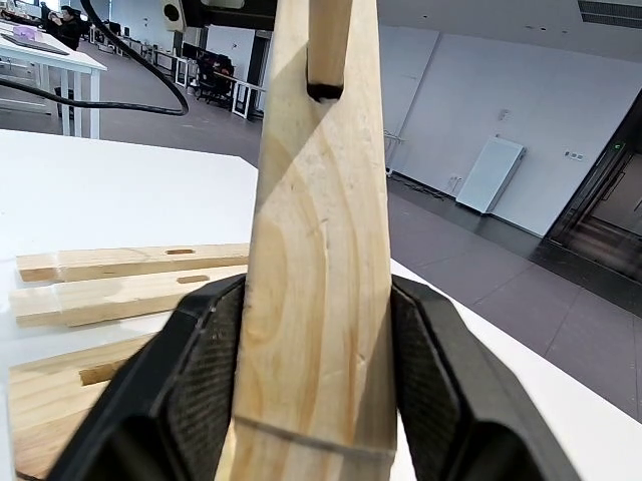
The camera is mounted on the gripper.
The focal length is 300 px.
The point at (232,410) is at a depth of 0.08 meters.
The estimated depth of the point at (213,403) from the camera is 0.07 meters.
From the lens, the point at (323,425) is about 0.07 meters away.
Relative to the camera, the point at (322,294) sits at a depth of 0.08 meters.
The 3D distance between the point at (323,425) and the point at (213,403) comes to 0.03 meters.
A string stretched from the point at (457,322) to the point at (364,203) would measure 0.04 meters.
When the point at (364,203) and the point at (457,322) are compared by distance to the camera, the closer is the point at (457,322).
